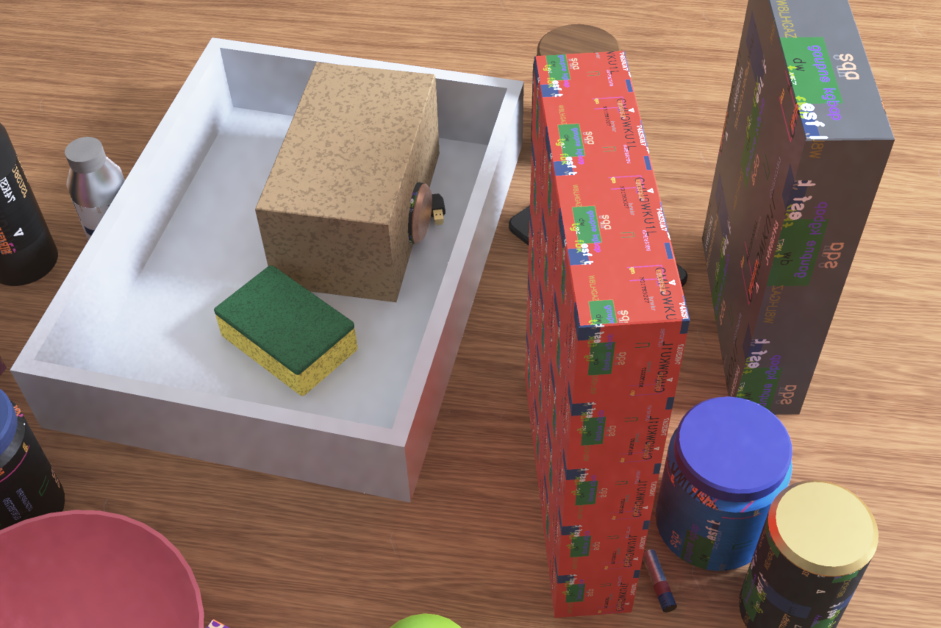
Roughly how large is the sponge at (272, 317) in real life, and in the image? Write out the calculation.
Actual span ≈ 10.4 cm
Edges: (237, 290), (337, 366)
Span in the image = √((337 − 237)² + (366 − 290)²) = 126 px
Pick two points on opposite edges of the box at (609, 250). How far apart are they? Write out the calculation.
Actual span ≈ 37.6 cm
Edges: (599, 614), (615, 51)
Span in the image = √((615 − 599)² + (614 − 51)²) = 563 px
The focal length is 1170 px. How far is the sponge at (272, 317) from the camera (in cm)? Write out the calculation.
Distance from the camera = focal length × actual span ÷ span in the image = 1170 × 10.4 ÷ 126 = 96.6 cm
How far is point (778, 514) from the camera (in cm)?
71.7
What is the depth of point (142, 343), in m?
0.964
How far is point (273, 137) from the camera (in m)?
1.120
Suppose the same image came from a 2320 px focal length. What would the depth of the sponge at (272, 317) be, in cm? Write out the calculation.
Distance from the camera = focal length × actual span ÷ span in the image = 2320 × 10.4 ÷ 126 = 191.5 cm
